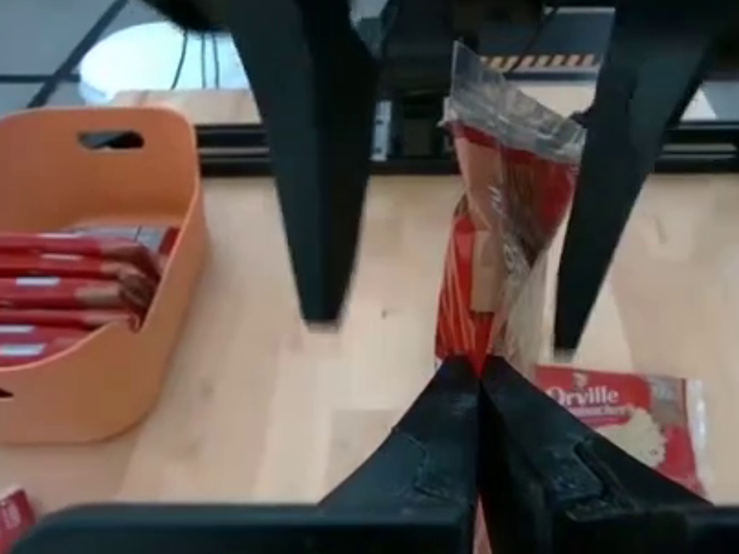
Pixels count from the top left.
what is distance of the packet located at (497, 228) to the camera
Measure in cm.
10.9 centimeters
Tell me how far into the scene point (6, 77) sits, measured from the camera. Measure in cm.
256.3 centimeters
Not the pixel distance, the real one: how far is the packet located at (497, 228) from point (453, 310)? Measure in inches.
0.7 inches
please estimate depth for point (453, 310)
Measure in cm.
11.1 centimeters
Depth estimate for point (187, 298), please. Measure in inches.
20.3 inches
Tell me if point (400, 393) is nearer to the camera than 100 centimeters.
yep
